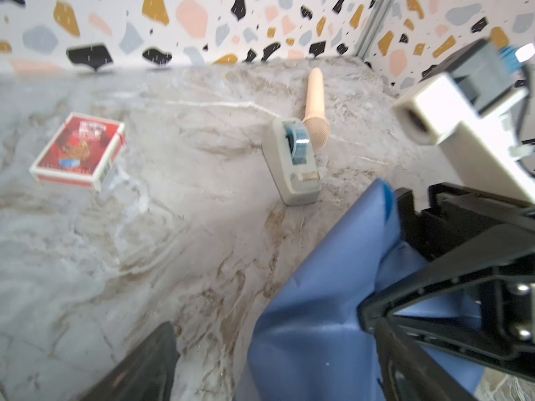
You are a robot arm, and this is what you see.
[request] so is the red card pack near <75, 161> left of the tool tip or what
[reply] Yes
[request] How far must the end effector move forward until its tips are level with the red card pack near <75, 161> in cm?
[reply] 18.8 centimetres
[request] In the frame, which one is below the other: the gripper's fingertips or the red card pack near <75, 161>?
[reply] The gripper's fingertips
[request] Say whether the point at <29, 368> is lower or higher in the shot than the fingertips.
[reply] Lower
